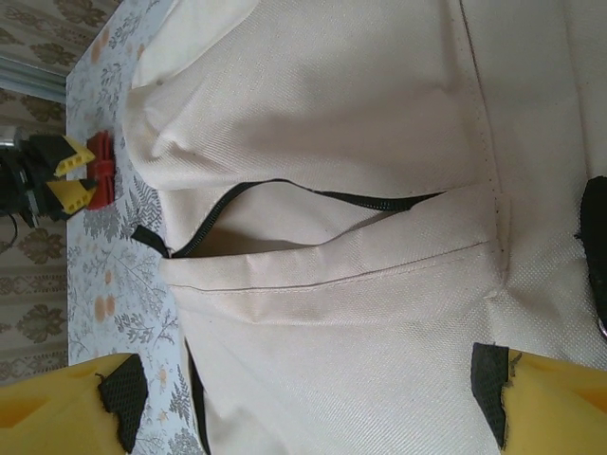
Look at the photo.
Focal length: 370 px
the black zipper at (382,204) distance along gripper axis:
6.5cm.
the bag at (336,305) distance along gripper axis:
6.6cm.
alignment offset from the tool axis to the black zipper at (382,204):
2.9cm right; 1.9cm up.
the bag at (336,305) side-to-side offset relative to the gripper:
1.3cm right.
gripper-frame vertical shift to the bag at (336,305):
3.0cm down.
